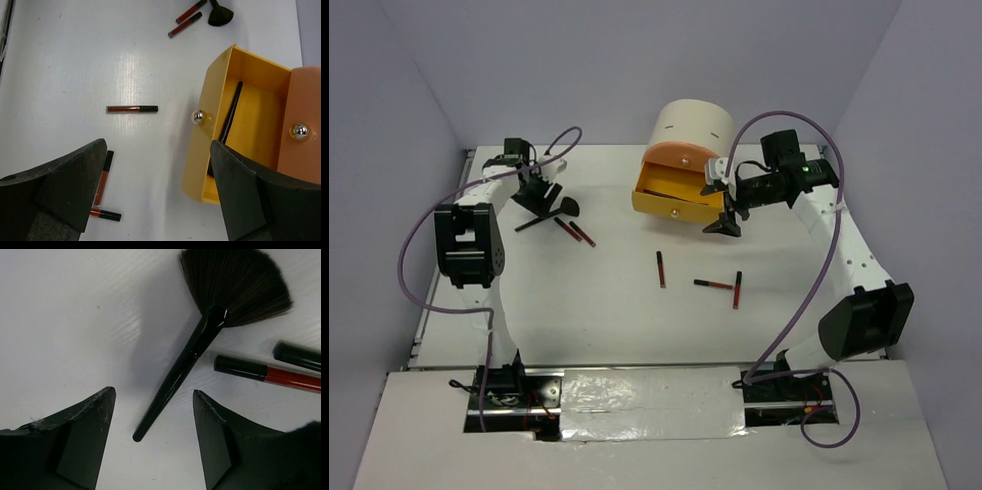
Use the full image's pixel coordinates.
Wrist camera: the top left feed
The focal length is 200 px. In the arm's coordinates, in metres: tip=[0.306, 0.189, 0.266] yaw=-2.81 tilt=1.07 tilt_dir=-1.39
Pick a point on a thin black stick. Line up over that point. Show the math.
Thin black stick: pixel (230, 118)
Going straight down, the gripper lands at: (129, 150)
Offset right in the picture ≈ 0.159 m
Offset up in the picture ≈ 0.053 m
Picture right, in the arm's axes = (cos(yaw), sin(yaw)) = (cos(-2.81), sin(-2.81)) = (-0.946, -0.326)
Picture up, in the arm's axes = (-sin(yaw), cos(yaw)) = (0.326, -0.946)
Move = offset right * picture right + offset up * picture up = 0.159 * (-0.946, -0.326) + 0.053 * (0.326, -0.946) = (-0.133, -0.102) m
Target = tip + move = (0.306, 0.189) + (-0.133, -0.102) = (0.173, 0.087) m
Length of the move = sqrt((-0.133)^2 + (-0.102)^2) = 0.168 m
Already lined up (within 0.02 m)? 0.168 >= 0.02, so no
